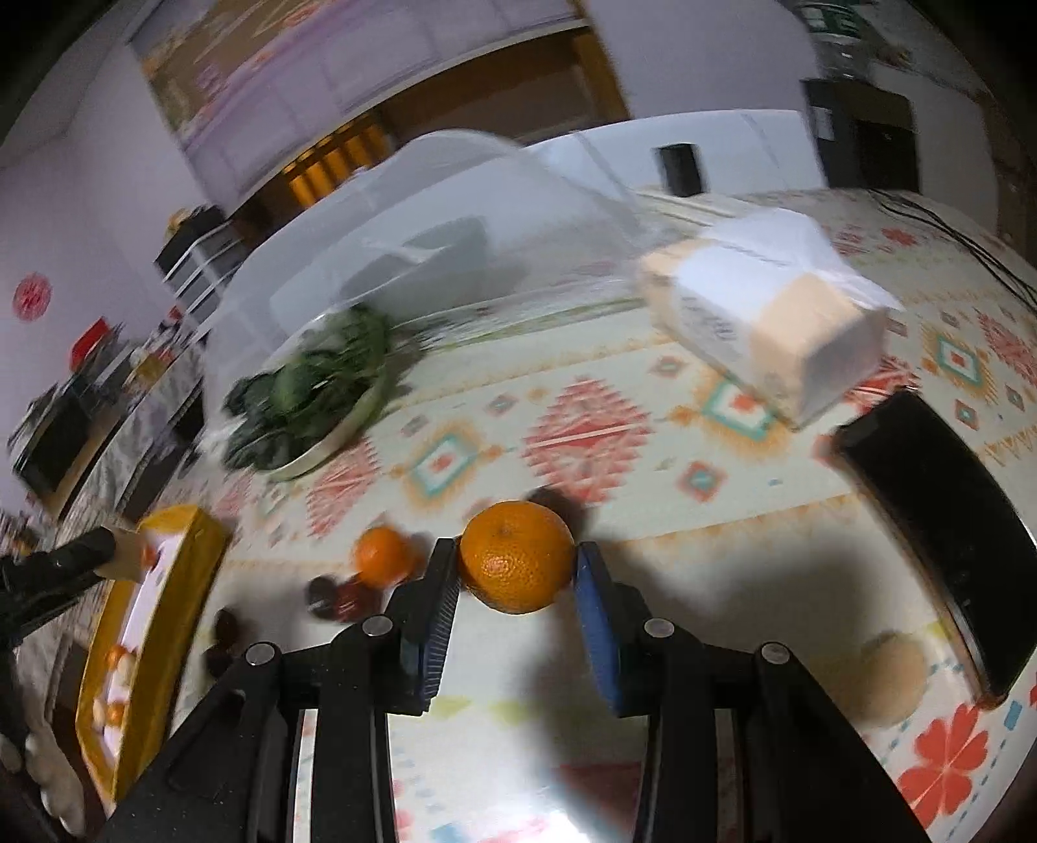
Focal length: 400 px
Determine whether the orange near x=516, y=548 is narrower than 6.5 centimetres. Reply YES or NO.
YES.
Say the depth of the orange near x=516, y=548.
It's roughly 10.8 centimetres from the lens.
